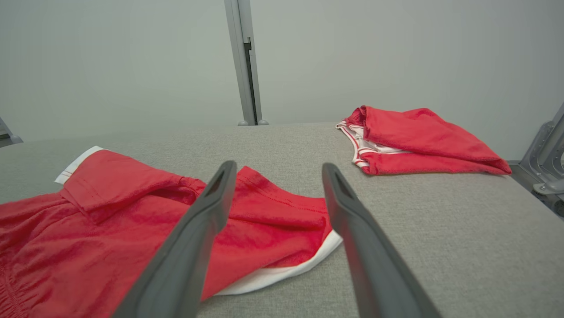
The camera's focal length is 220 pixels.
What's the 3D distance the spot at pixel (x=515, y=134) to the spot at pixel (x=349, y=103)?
613 millimeters

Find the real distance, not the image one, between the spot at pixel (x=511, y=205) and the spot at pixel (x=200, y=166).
402 millimeters

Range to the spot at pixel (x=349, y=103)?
703 millimeters

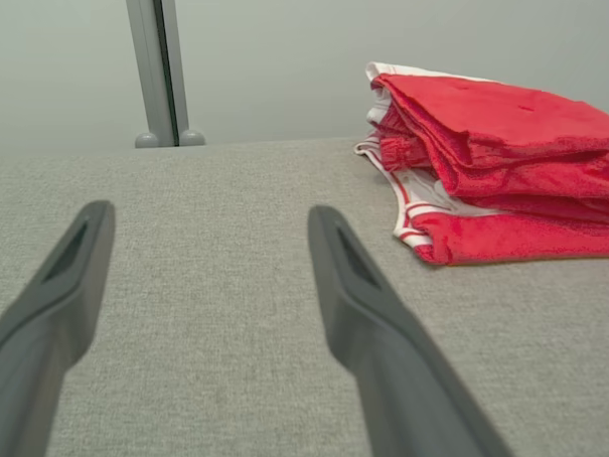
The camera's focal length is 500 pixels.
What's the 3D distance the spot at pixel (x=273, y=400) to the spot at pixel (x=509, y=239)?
179 millimeters

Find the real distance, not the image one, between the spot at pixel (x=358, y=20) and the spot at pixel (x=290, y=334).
526 millimeters

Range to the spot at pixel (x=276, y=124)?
743 millimeters

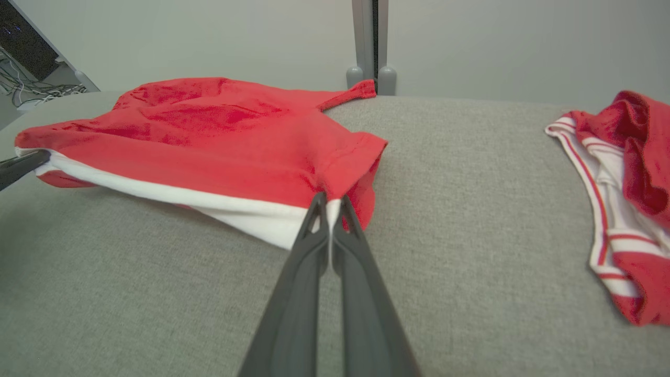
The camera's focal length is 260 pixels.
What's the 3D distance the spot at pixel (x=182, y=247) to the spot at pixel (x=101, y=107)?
348 millimeters

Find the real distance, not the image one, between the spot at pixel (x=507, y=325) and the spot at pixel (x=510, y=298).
16 millimeters

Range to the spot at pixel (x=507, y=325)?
138 millimeters

